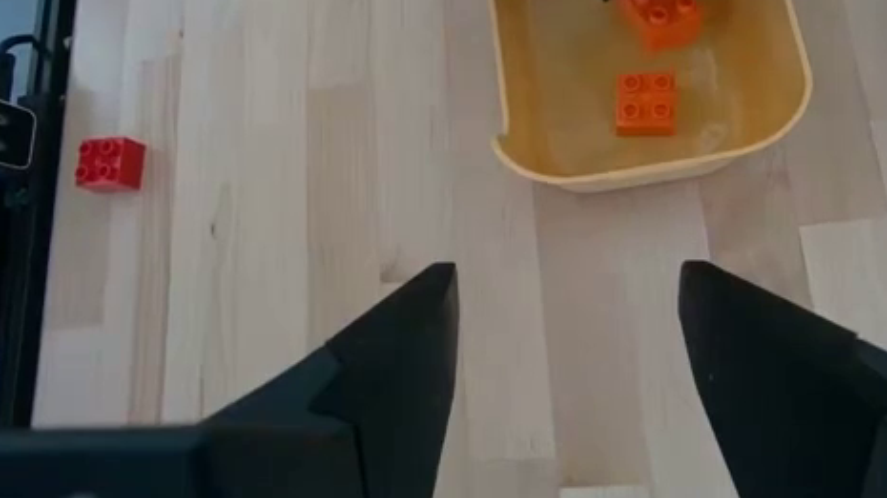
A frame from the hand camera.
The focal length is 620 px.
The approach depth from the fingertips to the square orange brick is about 24.3 cm.
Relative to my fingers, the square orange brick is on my right.
